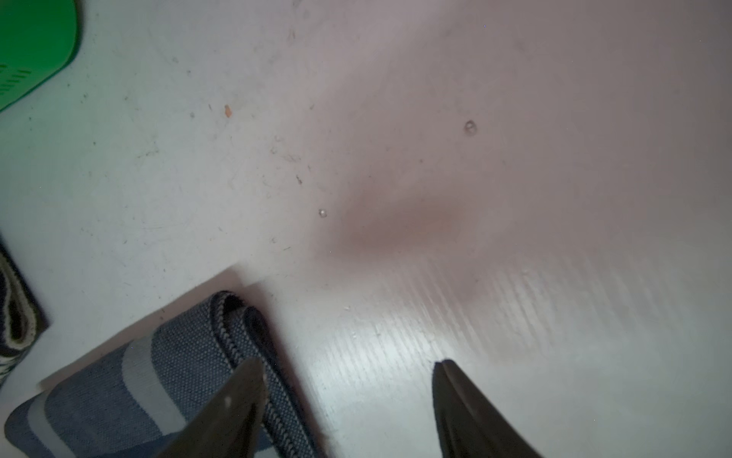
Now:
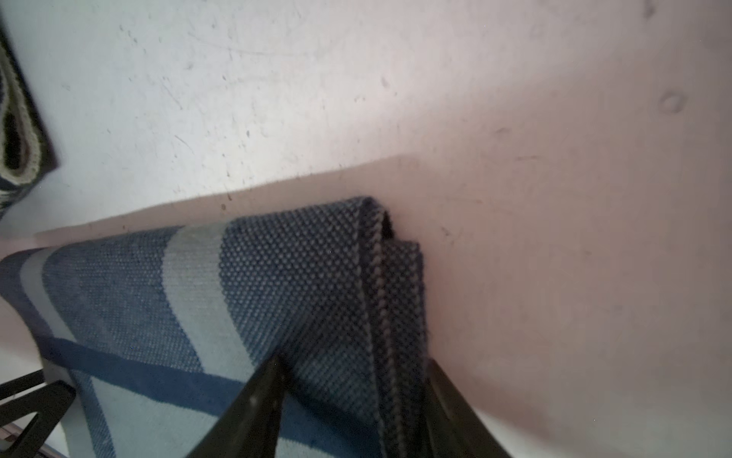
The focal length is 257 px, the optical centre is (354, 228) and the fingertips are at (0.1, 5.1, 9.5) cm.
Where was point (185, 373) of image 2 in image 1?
[153, 442]
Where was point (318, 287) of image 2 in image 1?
[197, 349]
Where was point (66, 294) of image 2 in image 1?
[64, 417]
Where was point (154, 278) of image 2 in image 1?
[118, 379]
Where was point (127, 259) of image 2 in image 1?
[101, 373]
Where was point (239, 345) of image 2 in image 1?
[173, 405]
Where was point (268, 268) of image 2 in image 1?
[174, 348]
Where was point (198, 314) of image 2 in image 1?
[147, 392]
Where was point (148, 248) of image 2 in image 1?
[112, 361]
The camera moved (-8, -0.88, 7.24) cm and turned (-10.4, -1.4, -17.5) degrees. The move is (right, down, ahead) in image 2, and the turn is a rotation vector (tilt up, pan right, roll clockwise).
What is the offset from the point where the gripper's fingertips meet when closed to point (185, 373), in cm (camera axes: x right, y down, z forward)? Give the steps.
In image 1: (153, 442)
Lens distortion: small, but non-square pixels can throw off triangulation
Depth by eye: about 11.8 cm
Right of the camera: about -7.8 cm
Down from the camera: about 6.2 cm
From the fingertips = (right, down, depth) - fingertips = (-7.8, 6.2, 11.8) - (0.1, 5.1, 9.5) = (-7.9, 1.1, 2.3) cm
Would the fingertips close on that exact spot? no
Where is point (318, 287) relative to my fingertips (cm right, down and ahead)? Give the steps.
In image 1: (197, 349)
Lens distortion: small
Corrected for the turn = (197, 349) rotated by (10.4, 1.4, 17.5) degrees = (192, 248)
Parallax in x = 192 - 318 = -126 px
Pixels from centre = 192 - 354 = -162 px
Depth = (focal length * move right - pixels from centre * move ahead) / parallax = (257 * (-8) - (-162) * 7.24) / (-126) = (-2056 - (-1172.88)) / (-126) = -883.12 / (-126) = 7.0 cm
Right of the camera = (x - centre x) * depth / focal length = (318 - 354) * 7.0 / 257 = -1.0 cm
Down from the camera = (y - centre y) * depth / focal length = (287 - 228) * 7.0 / 257 = 1.6 cm
From the fingertips = (right, down, depth) - fingertips = (-1.0, 1.6, 7.0) - (0.1, 5.1, 9.5) = (-1.1, -3.5, -2.5) cm
Would the fingertips close on that exact spot? no
